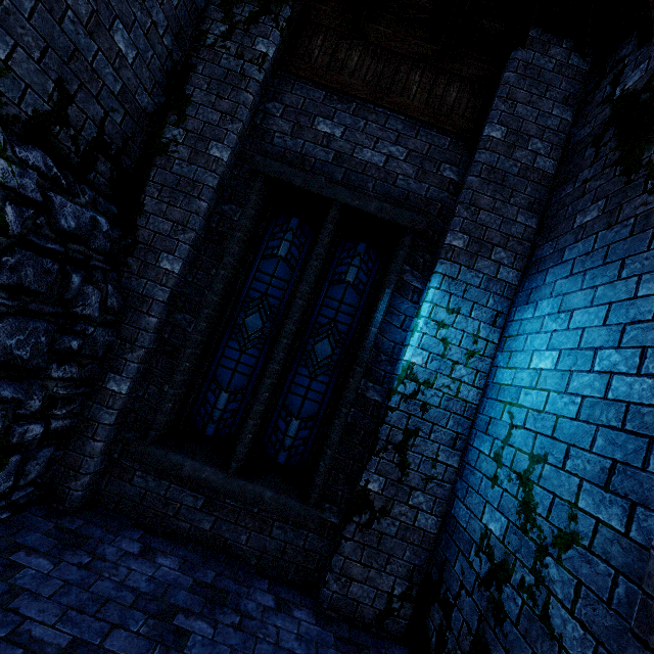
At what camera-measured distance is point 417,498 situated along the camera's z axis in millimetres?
3627

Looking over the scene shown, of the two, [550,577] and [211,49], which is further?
[211,49]

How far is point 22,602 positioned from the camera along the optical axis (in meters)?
2.48

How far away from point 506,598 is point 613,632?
90 centimetres

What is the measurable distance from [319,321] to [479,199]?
98.1 inches

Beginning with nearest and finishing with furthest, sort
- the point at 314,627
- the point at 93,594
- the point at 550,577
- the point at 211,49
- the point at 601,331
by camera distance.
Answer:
the point at 550,577 → the point at 601,331 → the point at 93,594 → the point at 314,627 → the point at 211,49

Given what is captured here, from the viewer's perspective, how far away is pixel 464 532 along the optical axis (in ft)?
10.9

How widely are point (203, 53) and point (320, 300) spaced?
3.40m

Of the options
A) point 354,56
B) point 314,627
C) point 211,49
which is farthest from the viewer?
point 354,56

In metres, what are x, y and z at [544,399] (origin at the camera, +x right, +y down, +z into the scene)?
(1.94, 0.64, 2.92)

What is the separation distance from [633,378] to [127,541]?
4.74m

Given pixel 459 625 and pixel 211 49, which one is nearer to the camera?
pixel 459 625

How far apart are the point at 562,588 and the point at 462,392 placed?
1878 millimetres

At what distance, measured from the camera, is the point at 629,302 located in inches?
95.2

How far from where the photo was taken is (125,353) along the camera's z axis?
371cm

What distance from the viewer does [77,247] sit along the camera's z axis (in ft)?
10.4

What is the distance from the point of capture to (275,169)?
4.11 m

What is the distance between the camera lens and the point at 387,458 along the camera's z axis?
3.66m

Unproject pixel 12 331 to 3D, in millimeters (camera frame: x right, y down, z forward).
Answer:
(-2635, 39, 2742)

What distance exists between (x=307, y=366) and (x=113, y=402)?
226cm

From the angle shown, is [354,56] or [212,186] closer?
[212,186]

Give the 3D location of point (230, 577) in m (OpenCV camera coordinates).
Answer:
(-1.03, 2.67, 3.49)

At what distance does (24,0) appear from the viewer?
244cm
